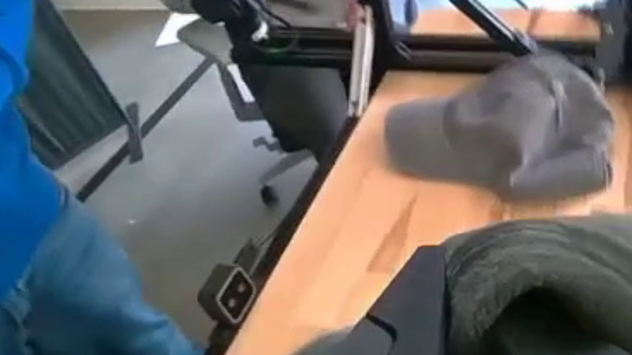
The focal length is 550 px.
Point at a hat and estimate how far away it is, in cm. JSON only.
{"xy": [514, 138], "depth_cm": 60.3}
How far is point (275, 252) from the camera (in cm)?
63.2
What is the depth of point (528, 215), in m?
0.61
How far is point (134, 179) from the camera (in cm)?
217.7
